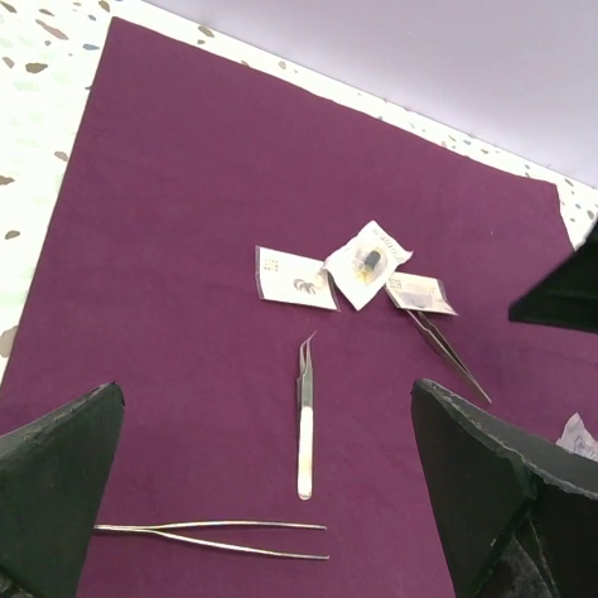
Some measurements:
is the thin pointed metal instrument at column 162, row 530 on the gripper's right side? No.
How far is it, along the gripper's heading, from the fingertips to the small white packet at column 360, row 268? The small white packet at column 360, row 268 is 9.2 inches ahead.
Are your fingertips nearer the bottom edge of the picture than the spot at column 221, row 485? No.
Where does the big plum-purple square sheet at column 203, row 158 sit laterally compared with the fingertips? Something like 2.7 inches to the left.
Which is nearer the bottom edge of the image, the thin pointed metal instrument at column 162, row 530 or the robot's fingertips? The thin pointed metal instrument at column 162, row 530 is closer to the bottom edge than the robot's fingertips.
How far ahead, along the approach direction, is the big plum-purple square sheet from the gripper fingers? 12.0 inches.
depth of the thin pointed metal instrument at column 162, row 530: It's about 10.2 inches away.
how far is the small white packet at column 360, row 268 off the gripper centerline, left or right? Estimate: 2.7 inches to the right.
